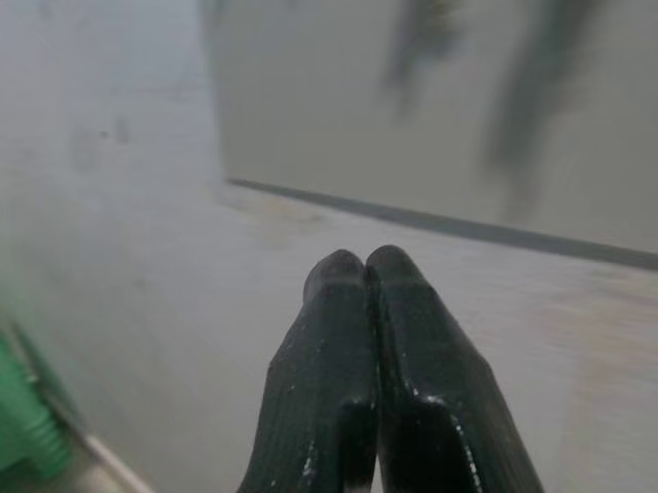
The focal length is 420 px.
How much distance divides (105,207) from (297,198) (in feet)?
0.98

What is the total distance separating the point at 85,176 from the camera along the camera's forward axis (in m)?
0.46

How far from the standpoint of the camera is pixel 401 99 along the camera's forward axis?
0.20 metres

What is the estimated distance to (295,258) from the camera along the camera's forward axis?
0.976ft

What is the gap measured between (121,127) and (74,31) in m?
0.09

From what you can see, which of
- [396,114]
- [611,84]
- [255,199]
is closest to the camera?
[611,84]

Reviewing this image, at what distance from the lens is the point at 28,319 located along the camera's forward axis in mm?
884

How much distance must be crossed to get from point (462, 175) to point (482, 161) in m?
0.01

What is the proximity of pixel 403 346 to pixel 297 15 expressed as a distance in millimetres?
211

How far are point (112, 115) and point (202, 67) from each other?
0.15m

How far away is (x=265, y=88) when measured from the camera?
25.3 centimetres

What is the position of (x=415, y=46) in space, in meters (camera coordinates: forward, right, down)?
(0.190, 0.040, -0.090)

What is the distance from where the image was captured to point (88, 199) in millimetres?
483

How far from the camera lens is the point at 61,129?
0.46 m

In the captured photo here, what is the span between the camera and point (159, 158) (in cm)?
35.8

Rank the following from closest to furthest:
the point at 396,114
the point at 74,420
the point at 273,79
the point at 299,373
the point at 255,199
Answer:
the point at 299,373
the point at 396,114
the point at 273,79
the point at 255,199
the point at 74,420

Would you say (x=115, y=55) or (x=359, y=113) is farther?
(x=115, y=55)

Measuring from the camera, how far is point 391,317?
68 mm

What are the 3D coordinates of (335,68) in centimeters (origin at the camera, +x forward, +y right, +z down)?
(21.9, 0.3, -9.2)

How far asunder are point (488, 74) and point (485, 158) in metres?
0.04

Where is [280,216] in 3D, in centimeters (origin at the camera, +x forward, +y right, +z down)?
(29.1, -3.4, -1.8)

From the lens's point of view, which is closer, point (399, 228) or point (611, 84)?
point (611, 84)

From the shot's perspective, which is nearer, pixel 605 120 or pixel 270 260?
pixel 605 120
